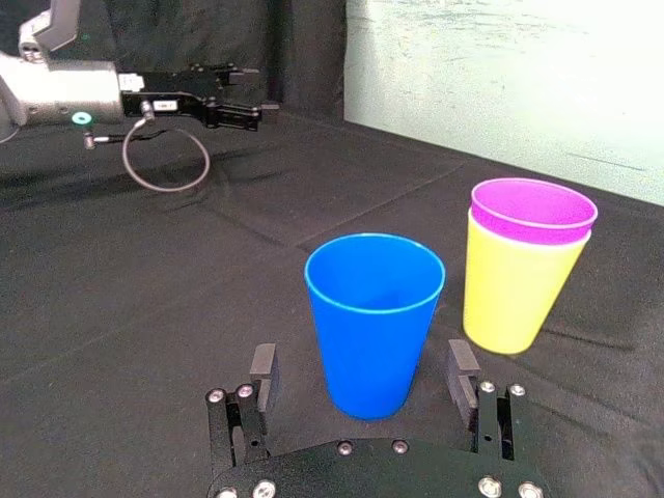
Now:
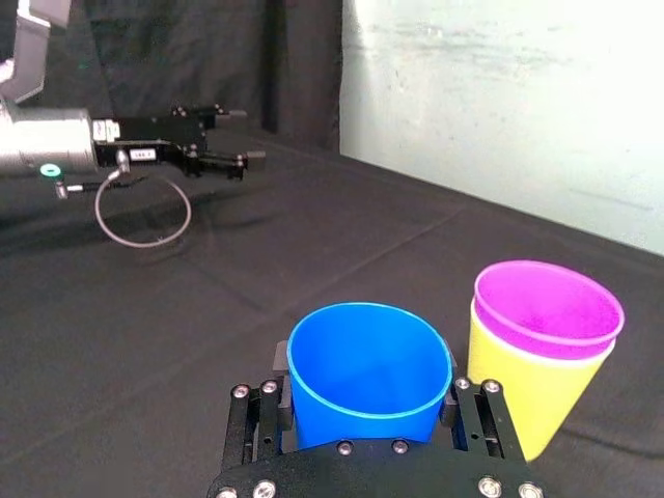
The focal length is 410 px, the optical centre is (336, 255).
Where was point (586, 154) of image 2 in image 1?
[583, 117]
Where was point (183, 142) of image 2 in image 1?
[202, 94]
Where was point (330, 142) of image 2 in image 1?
[335, 111]
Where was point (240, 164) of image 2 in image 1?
[255, 115]
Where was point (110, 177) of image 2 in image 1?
[136, 125]
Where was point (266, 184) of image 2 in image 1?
[275, 145]
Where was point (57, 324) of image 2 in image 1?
[93, 256]
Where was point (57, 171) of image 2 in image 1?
[87, 119]
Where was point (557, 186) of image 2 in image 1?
[555, 150]
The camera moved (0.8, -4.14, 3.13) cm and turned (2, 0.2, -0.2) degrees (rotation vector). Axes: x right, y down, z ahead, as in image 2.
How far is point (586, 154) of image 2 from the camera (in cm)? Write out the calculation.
In image 1: (583, 117)
Lens distortion: small
Without the rotation = (583, 117) rotated by (-2, -0.2, 0.2) degrees = (579, 134)
Parallax in y = 134 - 154 = -20 px
Pixels from centre = 134 - 255 = -121 px
Depth = (focal length * move down - pixels from centre * move ahead) / parallax = (410 * (-4.14) - (-121) * 3.13) / (-20) = (-1697.4 - (-378.73)) / (-20) = -1318.67 / (-20) = 65.9 cm
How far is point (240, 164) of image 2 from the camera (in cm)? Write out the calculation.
In image 1: (255, 115)
Lens distortion: small
Without the rotation = (255, 115) rotated by (-2, -0.2, 0.2) degrees = (255, 130)
Parallax in y = 130 - 164 = -34 px
Pixels from centre = 130 - 255 = -125 px
Depth = (focal length * move down - pixels from centre * move ahead) / parallax = (410 * (-4.14) - (-125) * 3.13) / (-34) = (-1697.4 - (-391.25)) / (-34) = -1306.15 / (-34) = 38.4 cm
